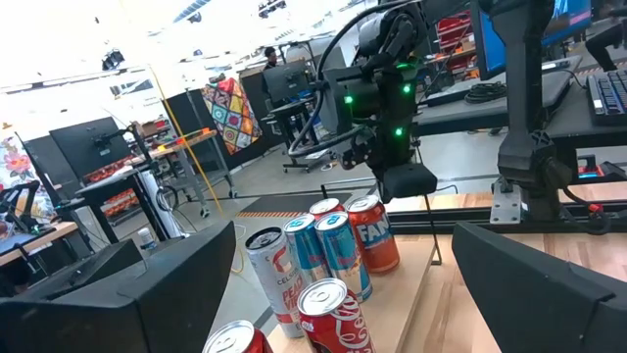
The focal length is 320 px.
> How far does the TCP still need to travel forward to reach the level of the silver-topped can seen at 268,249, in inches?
10.2 inches
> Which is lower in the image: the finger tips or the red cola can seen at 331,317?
the red cola can seen at 331,317
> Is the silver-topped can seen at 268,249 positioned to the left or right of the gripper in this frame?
left
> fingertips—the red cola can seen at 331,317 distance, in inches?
8.9 inches
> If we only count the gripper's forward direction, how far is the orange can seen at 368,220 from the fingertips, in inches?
13.8 inches
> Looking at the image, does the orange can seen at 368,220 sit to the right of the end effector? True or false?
true
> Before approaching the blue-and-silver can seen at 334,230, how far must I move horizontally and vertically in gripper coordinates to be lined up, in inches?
0.6 inches to the right, then 6.5 inches down
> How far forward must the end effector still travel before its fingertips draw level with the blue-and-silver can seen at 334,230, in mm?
299 millimeters
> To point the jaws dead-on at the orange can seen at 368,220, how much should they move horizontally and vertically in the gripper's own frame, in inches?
2.8 inches to the right, then 6.9 inches down
